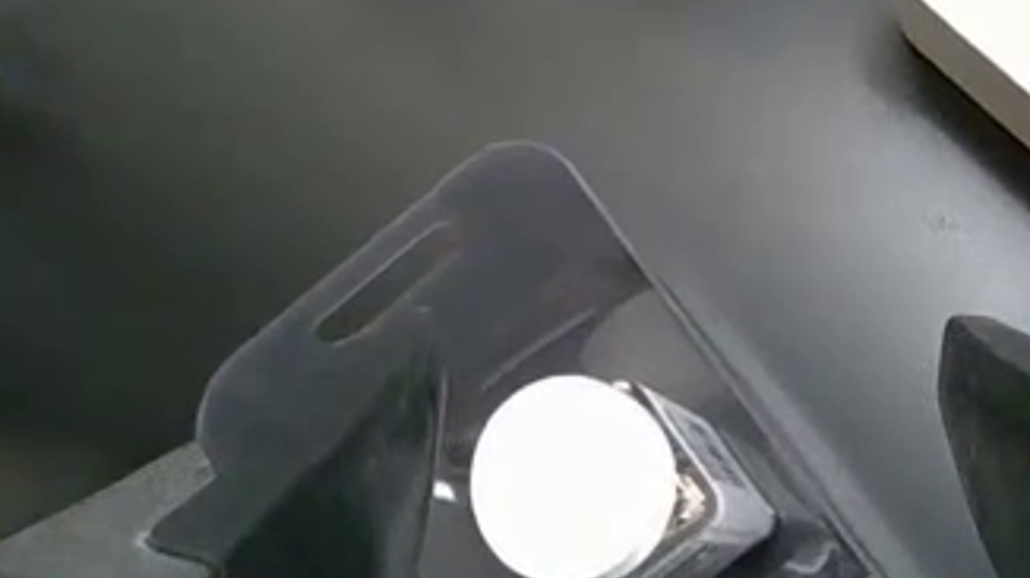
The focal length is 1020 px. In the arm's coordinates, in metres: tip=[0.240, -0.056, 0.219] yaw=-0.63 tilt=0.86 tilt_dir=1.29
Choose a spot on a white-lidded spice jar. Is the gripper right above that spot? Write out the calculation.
White-lidded spice jar: at (620, 503)
Spot straight below the gripper: (912, 532)
Error right in the picture ≈ -0.050 m
Error up in the picture ≈ -0.003 m
Picture right, in the arm's axes = (cos(yaw), sin(yaw)) = (cos(-0.63), sin(-0.63)) = (0.808, -0.589)
Picture up, in the arm's axes = (-sin(yaw), cos(yaw)) = (0.589, 0.808)
Move = error right × picture right + error up × picture up = -0.050 × (0.808, -0.589) + (-0.003) × (0.589, 0.808) = (-0.042, 0.027) m
New position = tip + move = (0.240, -0.056) + (-0.042, 0.027) = (0.198, -0.029) m
Distance to move = √((-0.042)² + 0.027²) = 0.050 m
Lined up (within 0.02 m)? 0.050 ≥ 0.02, so no
